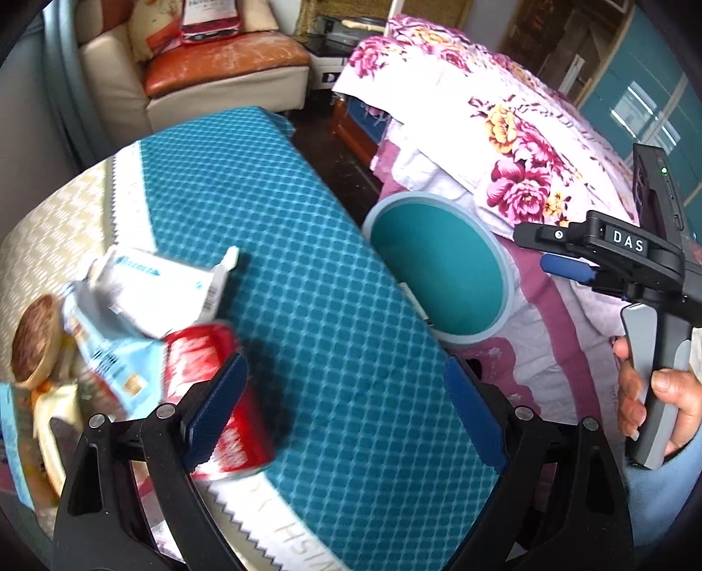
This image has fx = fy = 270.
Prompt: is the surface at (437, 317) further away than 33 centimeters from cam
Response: Yes

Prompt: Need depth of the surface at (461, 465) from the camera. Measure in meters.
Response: ~0.175 meters

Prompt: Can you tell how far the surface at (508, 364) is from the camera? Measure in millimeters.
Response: ~486 millimeters

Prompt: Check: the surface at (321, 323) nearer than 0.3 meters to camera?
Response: Yes

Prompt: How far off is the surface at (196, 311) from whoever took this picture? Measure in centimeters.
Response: ~17.1 centimeters

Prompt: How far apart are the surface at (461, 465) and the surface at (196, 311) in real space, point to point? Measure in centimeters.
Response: ~24.3 centimeters

